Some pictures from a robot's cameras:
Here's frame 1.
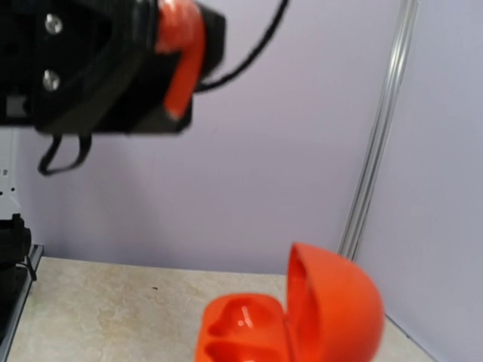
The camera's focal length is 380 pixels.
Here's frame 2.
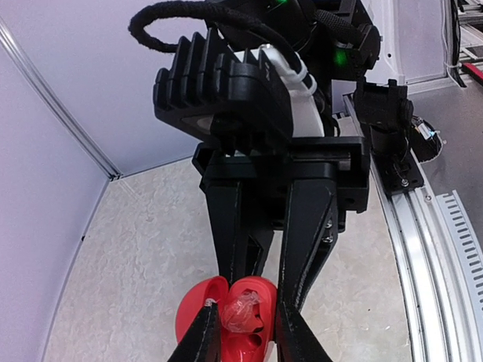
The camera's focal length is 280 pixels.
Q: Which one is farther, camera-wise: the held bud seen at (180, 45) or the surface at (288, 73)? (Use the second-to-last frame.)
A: surface at (288, 73)
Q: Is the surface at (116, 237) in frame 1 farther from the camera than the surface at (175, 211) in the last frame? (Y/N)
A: Y
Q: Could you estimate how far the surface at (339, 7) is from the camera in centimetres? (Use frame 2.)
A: 19.9
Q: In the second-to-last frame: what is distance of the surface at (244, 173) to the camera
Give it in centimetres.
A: 85.4
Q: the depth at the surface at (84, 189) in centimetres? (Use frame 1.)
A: 75.4
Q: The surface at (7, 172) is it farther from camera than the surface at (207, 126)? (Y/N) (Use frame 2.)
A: Y
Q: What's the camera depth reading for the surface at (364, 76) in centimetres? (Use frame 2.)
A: 35.1
